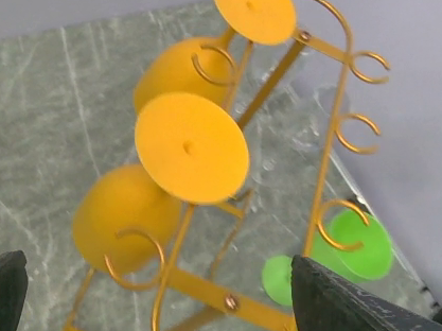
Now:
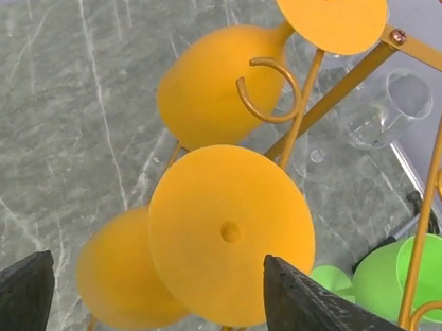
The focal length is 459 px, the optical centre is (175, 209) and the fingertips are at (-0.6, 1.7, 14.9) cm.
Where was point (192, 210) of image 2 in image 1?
[162, 132]
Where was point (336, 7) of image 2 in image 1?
[260, 15]
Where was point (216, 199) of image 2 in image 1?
[178, 126]
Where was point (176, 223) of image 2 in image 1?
[152, 139]
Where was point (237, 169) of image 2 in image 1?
[191, 107]
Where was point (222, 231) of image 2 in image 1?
[184, 147]
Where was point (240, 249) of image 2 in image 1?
[196, 159]
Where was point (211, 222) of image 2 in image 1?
[176, 140]
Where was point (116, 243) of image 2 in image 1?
[105, 189]
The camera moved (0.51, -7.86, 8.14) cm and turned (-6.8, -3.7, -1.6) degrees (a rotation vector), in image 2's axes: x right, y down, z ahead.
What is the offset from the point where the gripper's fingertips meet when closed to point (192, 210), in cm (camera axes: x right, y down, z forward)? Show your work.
Match in image 1: (162, 132)
Lens distortion: small
Corrected for the turn = (162, 132) rotated by (6.8, 3.7, 1.6) degrees = (195, 75)
Parallax in y = 75 - 210 = -135 px
Pixels from centre = 75 - 209 = -134 px
Depth = (focal length * move down - pixels from centre * move ahead) / parallax = (459 * (-7.86) - (-134) * 8.14) / (-135) = (-3607.74 - (-1090.76)) / (-135) = -2516.98 / (-135) = 18.6 cm
Right of the camera = (x - centre x) * depth / focal length = (192 - 175) * 18.6 / 459 = 0.7 cm
Down from the camera = (y - centre y) * depth / focal length = (210 - 209) * 18.6 / 459 = 0.0 cm
From the fingertips = (right, down, depth) - fingertips = (0.7, 0.0, 18.6) - (-0.6, 1.7, 14.9) = (1.3, -1.7, 3.7) cm
Is that point where the fingertips would close? no
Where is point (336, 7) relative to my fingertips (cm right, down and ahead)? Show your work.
Match in image 1: (260, 15)
Lens distortion: small
Corrected for the turn = (260, 15) rotated by (6.8, 3.7, 1.6) degrees = (304, -53)
Parallax in y = -53 - 7 = -60 px
Pixels from centre = -53 - 209 = -262 px
Depth = (focal length * move down - pixels from centre * move ahead) / parallax = (459 * (-7.86) - (-262) * 8.14) / (-60) = (-3607.74 - (-2132.68)) / (-60) = -1475.06 / (-60) = 24.6 cm
Right of the camera = (x - centre x) * depth / focal length = (336 - 175) * 24.6 / 459 = 8.6 cm
Down from the camera = (y - centre y) * depth / focal length = (7 - 209) * 24.6 / 459 = -10.8 cm
From the fingertips = (right, down, depth) - fingertips = (8.6, -10.8, 24.6) - (-0.6, 1.7, 14.9) = (9.2, -12.5, 9.7) cm
Is that point where the fingertips would close? no
